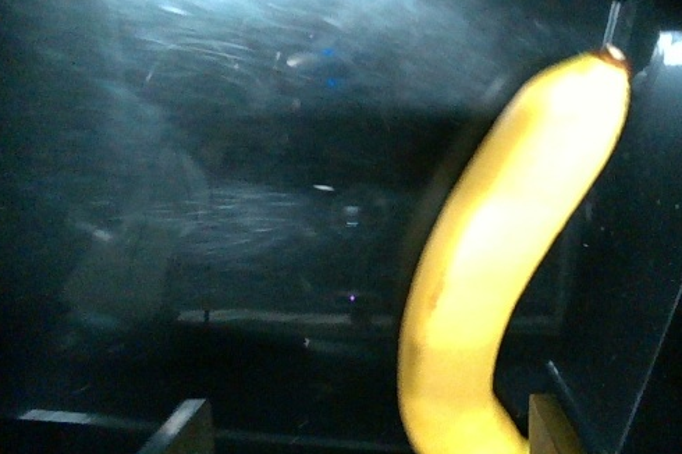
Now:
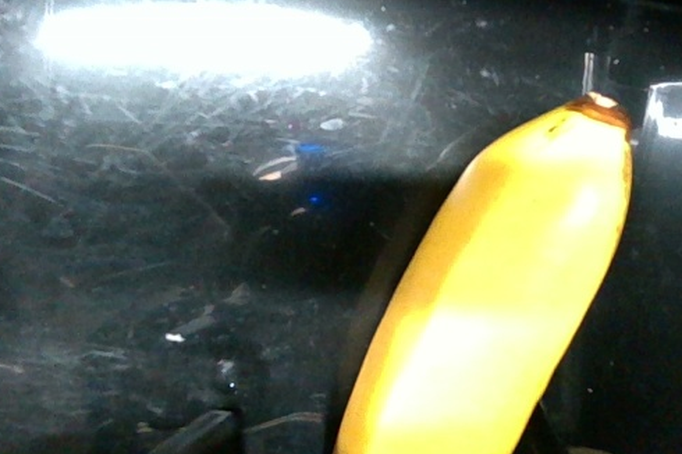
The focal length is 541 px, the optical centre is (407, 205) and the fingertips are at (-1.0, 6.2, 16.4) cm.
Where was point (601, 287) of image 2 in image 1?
[597, 179]
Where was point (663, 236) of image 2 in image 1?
[647, 145]
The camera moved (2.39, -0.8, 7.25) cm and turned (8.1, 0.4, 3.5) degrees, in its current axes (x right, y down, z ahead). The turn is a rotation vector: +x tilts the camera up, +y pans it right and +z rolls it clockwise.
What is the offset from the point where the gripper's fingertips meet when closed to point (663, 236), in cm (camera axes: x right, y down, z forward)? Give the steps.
Match in image 1: (647, 145)
Lens distortion: small
With the camera's turn undone = (647, 145) rotated by (-8.1, -0.4, -3.5) degrees = (639, 207)
Shift in y = 207 − 236 = -29 px
Pixels from centre = 207 − 205 = 2 px
Depth = (focal length × move down − pixels from centre × move ahead) ÷ shift = (541 × (-0.8) − 2 × 7.25) ÷ (-29) = (-432.8 − 14.5) ÷ (-29) = -447.3 ÷ (-29) = 15.4 cm
Right of the camera = (x − centre x) × depth ÷ focal length = (663 − 407) × 15.4 ÷ 541 = 7.3 cm
Down from the camera = (y − centre y) × depth ÷ focal length = (236 − 205) × 15.4 ÷ 541 = 0.9 cm
From the fingertips = (right, down, depth) − fingertips = (7.3, 0.9, 15.4) − (-1.0, 6.2, 16.4) = (8.3, -5.3, -1.0) cm
Between the fingers? no
